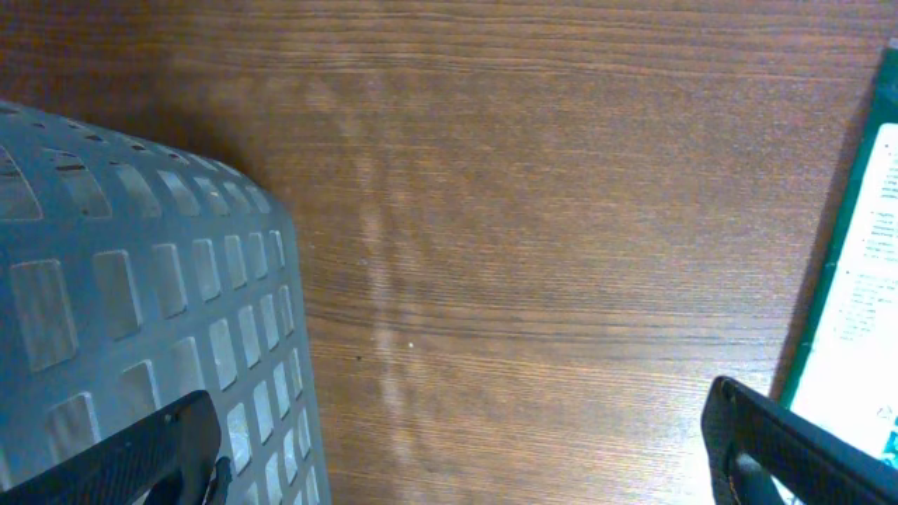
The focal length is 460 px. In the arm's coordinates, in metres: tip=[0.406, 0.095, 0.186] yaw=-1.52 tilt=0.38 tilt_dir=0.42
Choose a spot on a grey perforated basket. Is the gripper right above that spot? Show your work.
Grey perforated basket: at (141, 281)
Where the gripper would land: (492, 275)
Error right in the image ≈ -0.107 m
Error up in the image ≈ 0.018 m
Image right, in the arm's axes = (cos(yaw), sin(yaw)) = (cos(-1.52), sin(-1.52)) = (0.051, -0.999)
Image up, in the arm's axes = (-sin(yaw), cos(yaw)) = (0.999, 0.051)
Move = error right · image right + error up · image up = -0.107 · (0.051, -0.999) + 0.018 · (0.999, 0.051) = (0.013, 0.108) m
Goal = tip + move = (0.406, 0.095) + (0.013, 0.108) = (0.419, 0.203) m
Distance to move = √(0.013² + 0.108²) = 0.109 m
Lined up (within 0.02 m)? 0.109 ≥ 0.02, so no
